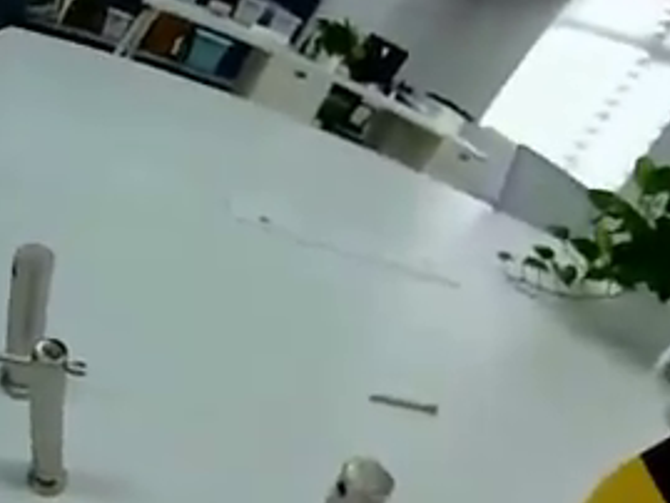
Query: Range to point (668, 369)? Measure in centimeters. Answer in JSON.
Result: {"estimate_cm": 76.5}
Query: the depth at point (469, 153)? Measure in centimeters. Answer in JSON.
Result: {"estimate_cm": 337.7}
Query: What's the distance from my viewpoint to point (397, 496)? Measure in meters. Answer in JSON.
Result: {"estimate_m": 0.256}
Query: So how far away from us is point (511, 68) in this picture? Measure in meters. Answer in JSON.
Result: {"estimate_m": 4.369}
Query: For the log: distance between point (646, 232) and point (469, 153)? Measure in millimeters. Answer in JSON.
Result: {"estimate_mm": 2718}
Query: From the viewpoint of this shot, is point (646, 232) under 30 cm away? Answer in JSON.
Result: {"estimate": false}
